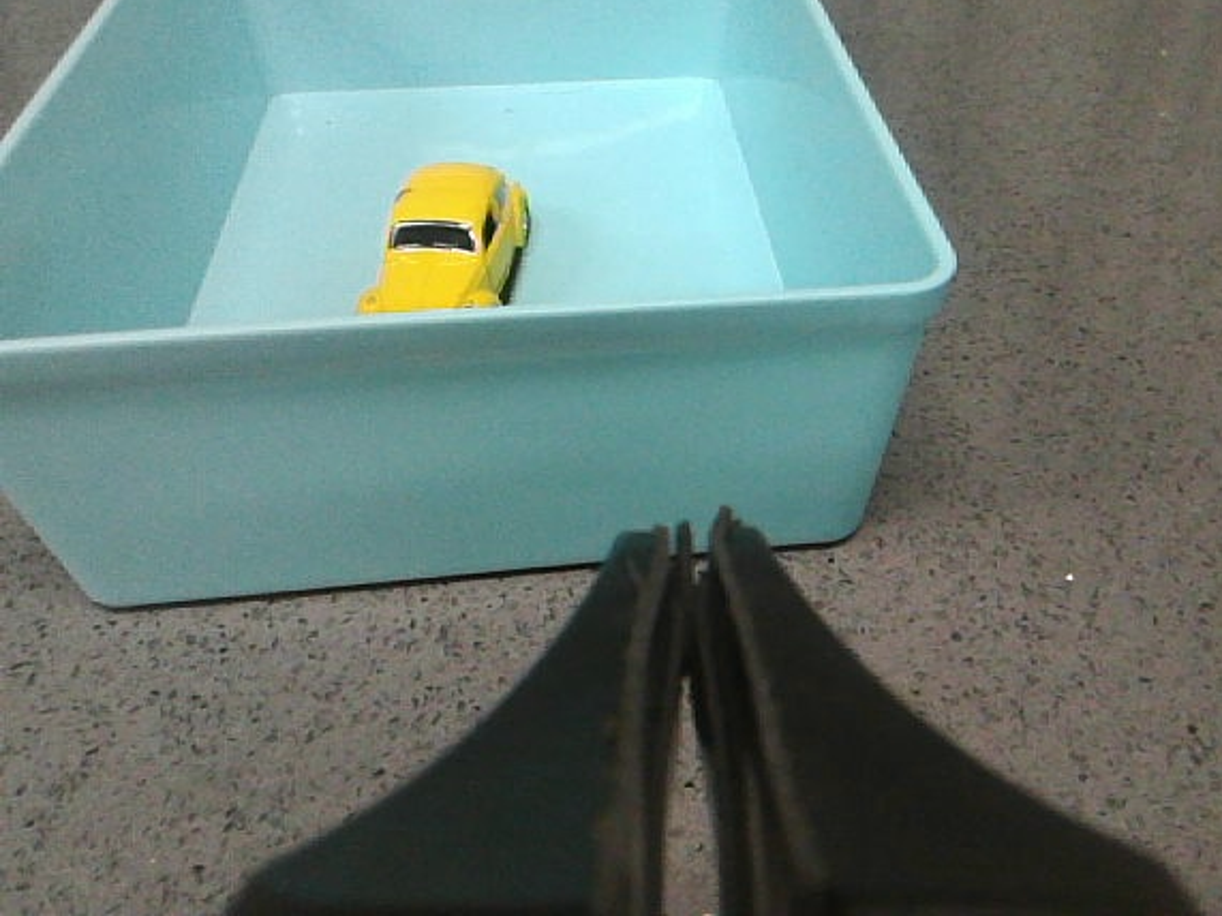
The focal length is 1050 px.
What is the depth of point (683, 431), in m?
0.265
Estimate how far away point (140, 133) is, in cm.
35.4
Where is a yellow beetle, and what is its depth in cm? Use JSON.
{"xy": [459, 215], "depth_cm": 36.6}
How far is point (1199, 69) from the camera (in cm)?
54.9
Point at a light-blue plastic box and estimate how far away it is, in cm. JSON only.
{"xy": [739, 262], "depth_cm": 41.4}
